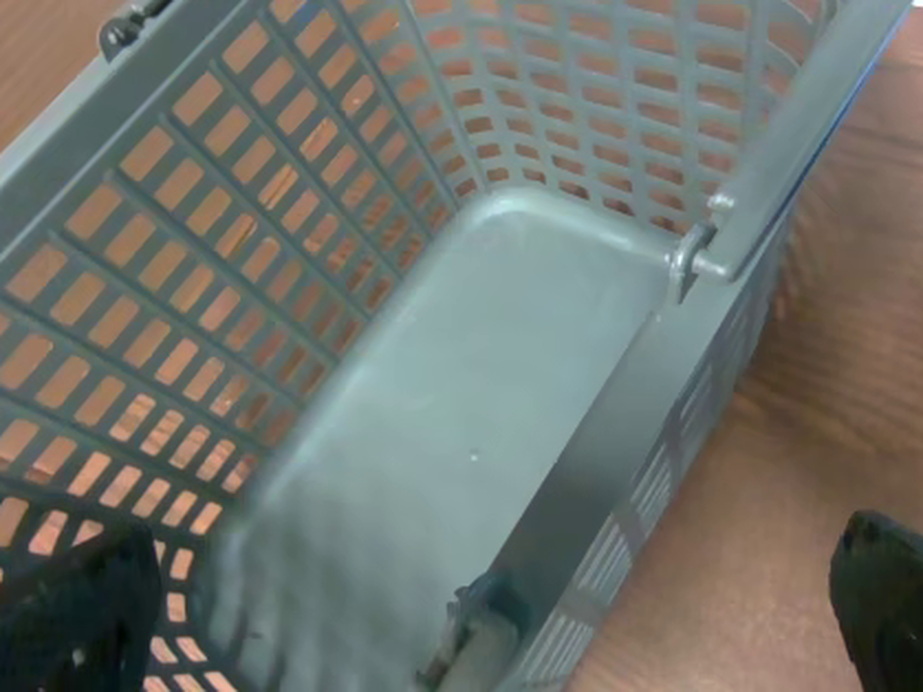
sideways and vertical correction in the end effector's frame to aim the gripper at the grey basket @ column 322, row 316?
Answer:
left: 11.1cm, down: 14.5cm
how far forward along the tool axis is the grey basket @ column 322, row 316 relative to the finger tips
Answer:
34.4cm
